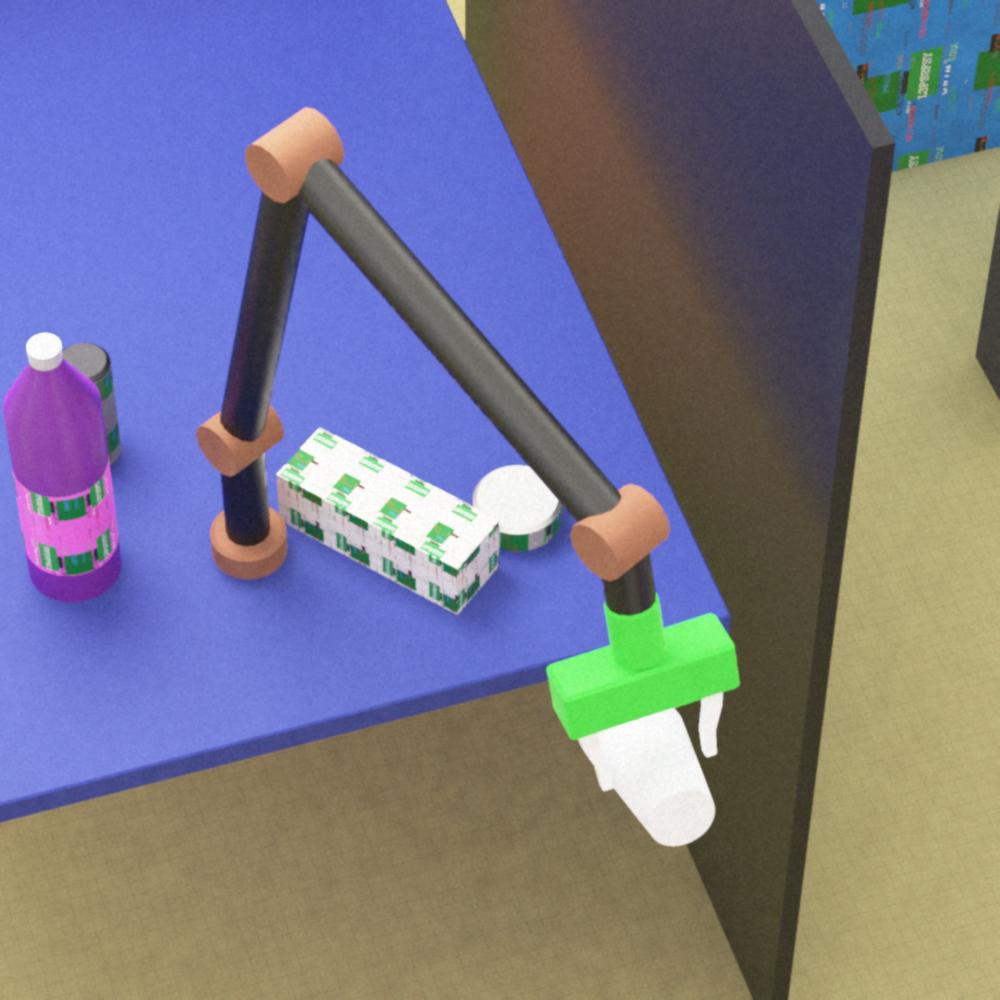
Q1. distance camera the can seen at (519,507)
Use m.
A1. 3.37 m

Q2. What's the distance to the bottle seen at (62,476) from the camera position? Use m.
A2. 3.20 m

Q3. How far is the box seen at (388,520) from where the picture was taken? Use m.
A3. 3.31 m

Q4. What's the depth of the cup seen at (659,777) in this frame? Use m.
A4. 2.98 m

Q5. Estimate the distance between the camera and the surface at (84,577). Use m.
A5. 3.31 m

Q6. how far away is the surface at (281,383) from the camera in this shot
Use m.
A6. 3.51 m

